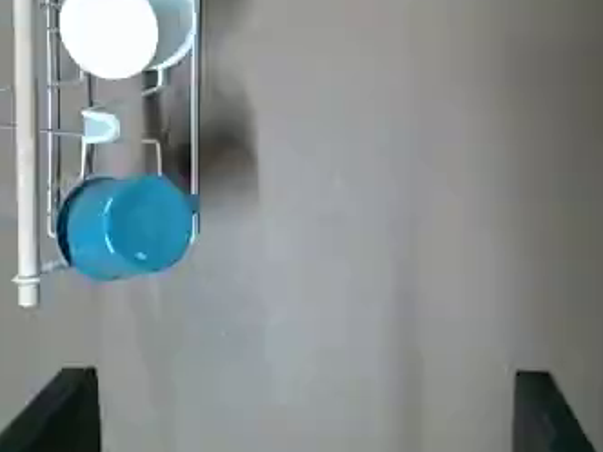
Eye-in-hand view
**In a Cartesian frame with y pointing up over the image, would subtracting the y of the white cup at (124, 20) from the y of the blue cup at (124, 226) give a positive or negative number?**
Negative.

**If this photo were placed immediately to the right of another photo, would the white cup at (124, 20) be closer to the join than to this photo's outer edge?**
Yes.

**If I tell the robot to shift its gripper rightward in the camera frame, will that help it reach the white cup at (124, 20)?**
No.

